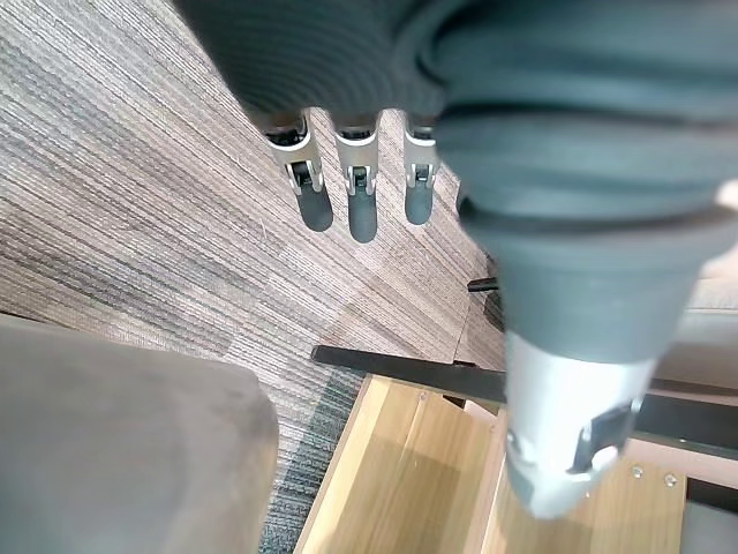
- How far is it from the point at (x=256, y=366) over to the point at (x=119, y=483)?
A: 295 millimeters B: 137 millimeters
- A: 295 millimeters
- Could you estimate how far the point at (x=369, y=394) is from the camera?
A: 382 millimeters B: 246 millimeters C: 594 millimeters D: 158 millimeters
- A: 382 millimeters
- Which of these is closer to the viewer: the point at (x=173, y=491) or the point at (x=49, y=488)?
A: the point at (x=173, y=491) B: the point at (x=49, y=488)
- B: the point at (x=49, y=488)
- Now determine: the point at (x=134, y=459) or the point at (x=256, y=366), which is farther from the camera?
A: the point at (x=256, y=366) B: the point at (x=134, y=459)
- A: the point at (x=256, y=366)
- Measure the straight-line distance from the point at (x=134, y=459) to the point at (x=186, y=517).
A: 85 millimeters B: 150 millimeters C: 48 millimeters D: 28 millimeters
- D: 28 millimeters
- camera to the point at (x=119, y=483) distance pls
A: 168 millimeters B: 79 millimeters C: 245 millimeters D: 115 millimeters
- D: 115 millimeters
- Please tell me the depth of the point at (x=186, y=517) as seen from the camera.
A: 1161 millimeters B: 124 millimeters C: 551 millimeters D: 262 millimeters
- B: 124 millimeters
